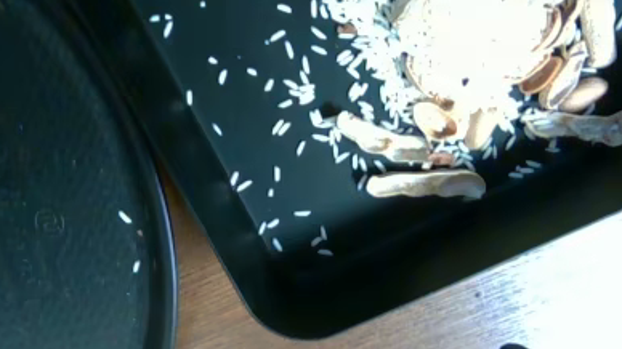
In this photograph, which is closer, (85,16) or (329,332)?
(85,16)

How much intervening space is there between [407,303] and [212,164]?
0.310ft

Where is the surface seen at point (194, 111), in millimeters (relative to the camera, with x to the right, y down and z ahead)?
(-49, -27, 215)

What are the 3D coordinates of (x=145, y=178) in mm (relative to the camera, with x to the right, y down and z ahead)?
(-71, 2, 217)

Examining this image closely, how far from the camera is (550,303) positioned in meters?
0.247

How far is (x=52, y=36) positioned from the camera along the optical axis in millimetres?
203

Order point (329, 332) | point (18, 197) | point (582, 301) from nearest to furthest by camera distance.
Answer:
point (329, 332) → point (18, 197) → point (582, 301)

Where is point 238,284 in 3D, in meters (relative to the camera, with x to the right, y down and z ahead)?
(-0.028, 0.041, 0.193)

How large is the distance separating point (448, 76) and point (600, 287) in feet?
0.392

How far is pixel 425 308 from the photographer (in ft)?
0.805

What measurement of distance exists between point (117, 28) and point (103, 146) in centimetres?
5.2

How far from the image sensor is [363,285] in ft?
0.724

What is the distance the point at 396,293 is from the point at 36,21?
0.182m

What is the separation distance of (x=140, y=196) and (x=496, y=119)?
0.151m

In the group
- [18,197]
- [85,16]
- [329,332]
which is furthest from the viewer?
[18,197]

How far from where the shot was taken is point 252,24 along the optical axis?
209mm

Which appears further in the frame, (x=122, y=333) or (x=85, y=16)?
(x=122, y=333)

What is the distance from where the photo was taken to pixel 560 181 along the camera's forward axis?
0.738 ft

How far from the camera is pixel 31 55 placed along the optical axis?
205mm

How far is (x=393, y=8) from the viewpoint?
0.686 feet

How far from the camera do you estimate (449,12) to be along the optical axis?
0.207m

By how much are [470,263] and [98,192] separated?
155 mm
